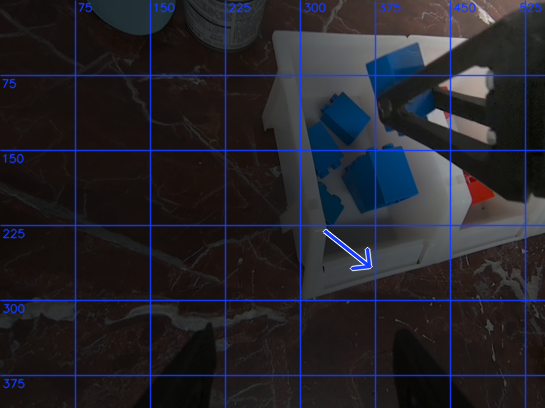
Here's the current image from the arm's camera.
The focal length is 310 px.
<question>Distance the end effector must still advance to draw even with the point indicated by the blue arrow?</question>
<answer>11.9 cm</answer>
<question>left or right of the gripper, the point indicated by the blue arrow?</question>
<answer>right</answer>
